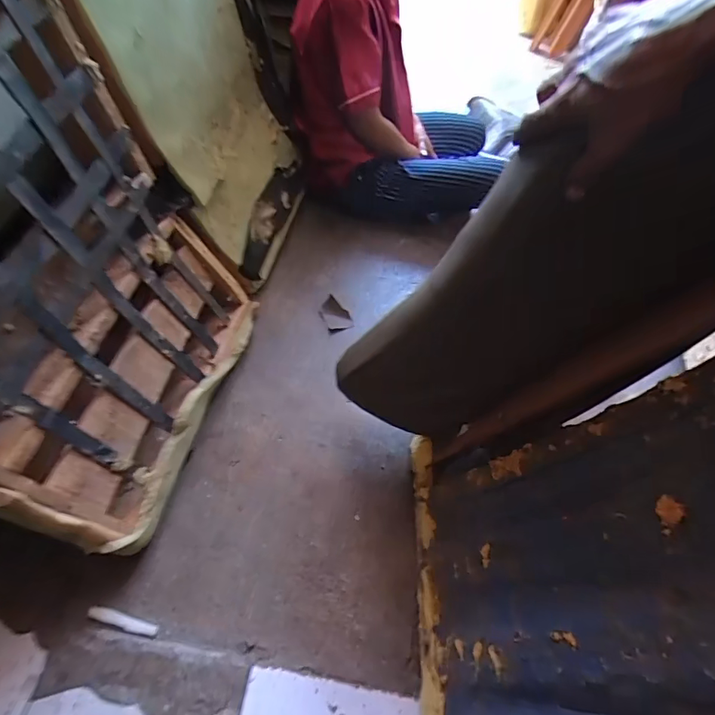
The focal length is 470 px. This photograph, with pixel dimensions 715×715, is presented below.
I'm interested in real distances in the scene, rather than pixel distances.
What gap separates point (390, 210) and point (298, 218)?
0.243 m

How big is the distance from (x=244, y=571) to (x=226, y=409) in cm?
30.7

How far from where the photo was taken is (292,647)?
721 mm

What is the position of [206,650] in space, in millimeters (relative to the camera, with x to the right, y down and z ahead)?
(-233, 454, 710)

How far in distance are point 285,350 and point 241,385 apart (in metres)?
0.130

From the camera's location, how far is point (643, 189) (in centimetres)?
42.5

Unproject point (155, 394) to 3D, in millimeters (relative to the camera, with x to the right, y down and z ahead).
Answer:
(-358, 65, 817)

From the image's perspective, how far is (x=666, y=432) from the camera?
19.14 inches

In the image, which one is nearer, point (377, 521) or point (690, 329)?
point (690, 329)

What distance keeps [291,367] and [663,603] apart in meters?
0.746

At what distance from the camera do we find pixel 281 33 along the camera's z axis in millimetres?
1210

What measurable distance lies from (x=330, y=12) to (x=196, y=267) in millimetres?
521

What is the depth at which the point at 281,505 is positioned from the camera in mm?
832

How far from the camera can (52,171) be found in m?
0.631

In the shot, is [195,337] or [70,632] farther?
[195,337]

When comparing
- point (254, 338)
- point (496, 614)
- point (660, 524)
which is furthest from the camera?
point (254, 338)

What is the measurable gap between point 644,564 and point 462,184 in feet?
3.206

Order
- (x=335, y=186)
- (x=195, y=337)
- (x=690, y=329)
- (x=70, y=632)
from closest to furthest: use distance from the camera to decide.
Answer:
(x=690, y=329) → (x=70, y=632) → (x=195, y=337) → (x=335, y=186)

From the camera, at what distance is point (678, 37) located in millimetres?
309

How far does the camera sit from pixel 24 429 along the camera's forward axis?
0.612 m

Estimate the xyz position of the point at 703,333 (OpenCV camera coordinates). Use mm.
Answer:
(380, -27, 522)

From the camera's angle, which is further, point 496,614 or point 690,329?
point 496,614

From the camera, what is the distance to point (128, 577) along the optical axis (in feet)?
2.524
